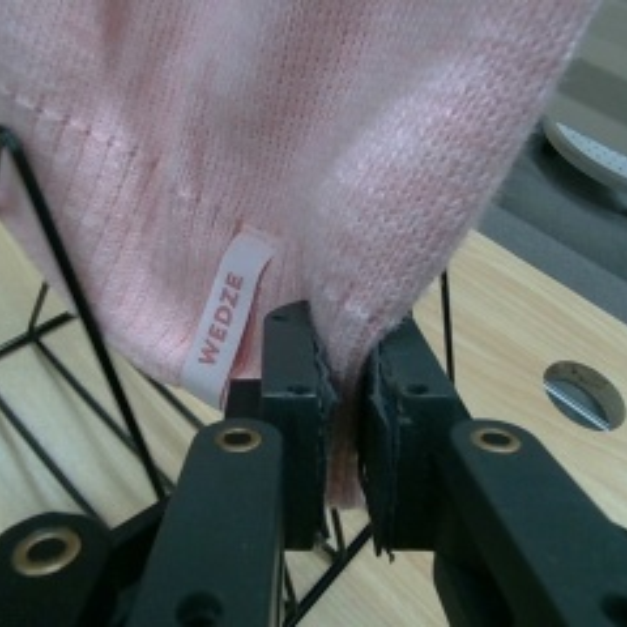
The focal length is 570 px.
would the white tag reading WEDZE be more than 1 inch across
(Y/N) N
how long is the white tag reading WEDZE 1.6 inches
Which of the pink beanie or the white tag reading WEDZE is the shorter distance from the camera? The pink beanie
